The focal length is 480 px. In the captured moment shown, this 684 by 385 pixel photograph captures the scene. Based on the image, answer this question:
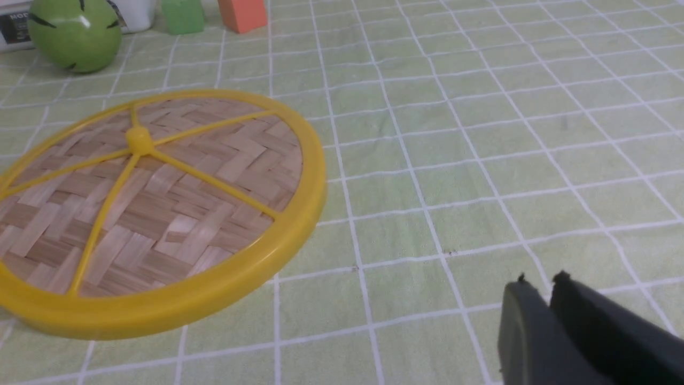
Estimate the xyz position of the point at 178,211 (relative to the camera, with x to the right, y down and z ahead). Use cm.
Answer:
(-9.8, 0.9, 28.8)

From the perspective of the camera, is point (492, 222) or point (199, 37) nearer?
point (492, 222)

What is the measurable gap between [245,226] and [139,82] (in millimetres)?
263

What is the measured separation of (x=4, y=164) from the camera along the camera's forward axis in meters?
0.382

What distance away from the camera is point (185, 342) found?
25.0 cm

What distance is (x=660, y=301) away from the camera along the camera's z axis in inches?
9.77

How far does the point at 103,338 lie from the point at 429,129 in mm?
256

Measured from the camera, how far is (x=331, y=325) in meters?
0.251

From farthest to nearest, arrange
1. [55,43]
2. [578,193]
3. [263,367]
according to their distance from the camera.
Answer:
[55,43] → [578,193] → [263,367]

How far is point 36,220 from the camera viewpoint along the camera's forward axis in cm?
29.3

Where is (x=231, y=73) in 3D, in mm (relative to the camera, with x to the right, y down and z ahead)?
(-106, -117, 462)

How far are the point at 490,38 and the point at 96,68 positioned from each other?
38.4 cm

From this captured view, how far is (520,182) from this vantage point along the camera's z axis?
32.0cm

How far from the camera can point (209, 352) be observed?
245mm

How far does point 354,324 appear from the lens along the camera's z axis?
25.1cm

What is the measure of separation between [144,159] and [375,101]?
187 mm

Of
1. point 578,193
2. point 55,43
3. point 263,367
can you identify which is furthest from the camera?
point 55,43

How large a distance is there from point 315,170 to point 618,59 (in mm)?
295

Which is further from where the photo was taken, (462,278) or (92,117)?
(92,117)

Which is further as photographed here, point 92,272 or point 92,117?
point 92,117

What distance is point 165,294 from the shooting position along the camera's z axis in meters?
0.250

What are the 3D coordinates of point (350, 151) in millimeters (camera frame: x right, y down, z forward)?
(6, -33, 357)

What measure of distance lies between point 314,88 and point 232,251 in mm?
208
